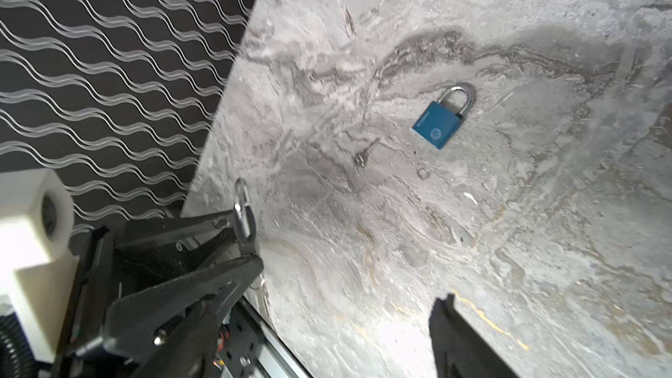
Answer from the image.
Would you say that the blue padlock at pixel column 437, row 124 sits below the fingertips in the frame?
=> No.
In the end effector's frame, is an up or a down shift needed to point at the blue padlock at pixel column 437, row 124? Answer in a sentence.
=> In the gripper's own frame, the vertical direction toward the blue padlock at pixel column 437, row 124 is down.
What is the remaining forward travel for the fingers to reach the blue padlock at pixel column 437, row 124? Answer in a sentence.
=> Counting only the direction the gripper points, the blue padlock at pixel column 437, row 124 is ahead of the jaw tips by 211 millimeters.
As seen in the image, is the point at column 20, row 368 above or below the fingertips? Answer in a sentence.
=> The point at column 20, row 368 appears below the fingertips in the image.
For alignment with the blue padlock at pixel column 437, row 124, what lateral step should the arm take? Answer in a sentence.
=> The left/right gap between the gripper fingers and the blue padlock at pixel column 437, row 124 measures 119 millimeters to the right.
